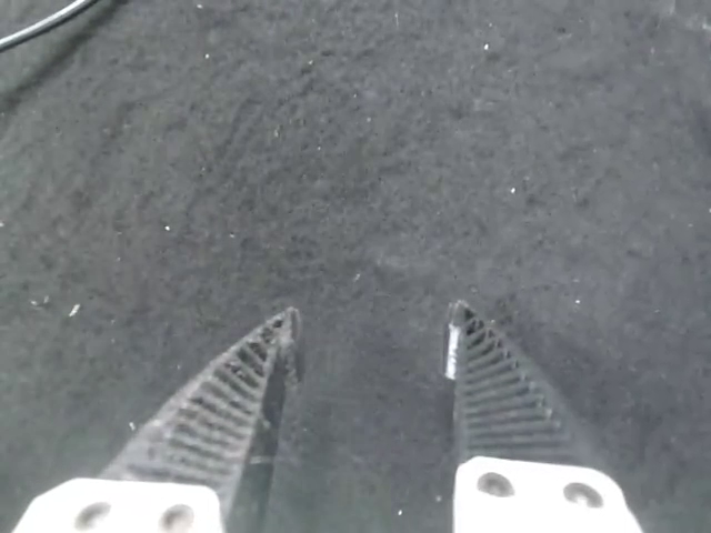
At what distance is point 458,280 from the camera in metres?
0.147

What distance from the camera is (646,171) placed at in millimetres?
149

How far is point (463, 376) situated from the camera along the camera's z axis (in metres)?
0.105

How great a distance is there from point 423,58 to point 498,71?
23 millimetres

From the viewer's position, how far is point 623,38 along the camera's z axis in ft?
0.508

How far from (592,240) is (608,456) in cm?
6.0

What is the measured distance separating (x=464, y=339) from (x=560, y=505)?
0.156ft

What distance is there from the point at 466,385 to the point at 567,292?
0.060m

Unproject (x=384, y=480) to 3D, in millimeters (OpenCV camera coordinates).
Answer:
(10, 62, 141)

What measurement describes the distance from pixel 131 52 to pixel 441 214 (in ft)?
0.367

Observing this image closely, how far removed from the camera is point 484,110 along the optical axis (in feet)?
0.505

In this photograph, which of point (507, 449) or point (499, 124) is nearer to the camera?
point (507, 449)

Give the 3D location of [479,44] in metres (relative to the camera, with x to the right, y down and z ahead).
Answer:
(0.040, -0.066, 0.157)

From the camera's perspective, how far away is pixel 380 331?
0.147m

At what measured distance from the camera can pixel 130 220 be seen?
0.156 meters

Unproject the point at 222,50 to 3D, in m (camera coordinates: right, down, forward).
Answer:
(-0.040, -0.066, 0.161)

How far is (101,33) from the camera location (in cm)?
16.5

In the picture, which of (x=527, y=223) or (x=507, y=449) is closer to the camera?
(x=507, y=449)

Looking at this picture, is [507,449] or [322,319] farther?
[322,319]

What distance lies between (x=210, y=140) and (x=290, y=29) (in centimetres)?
4.4

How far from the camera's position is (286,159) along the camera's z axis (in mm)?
155
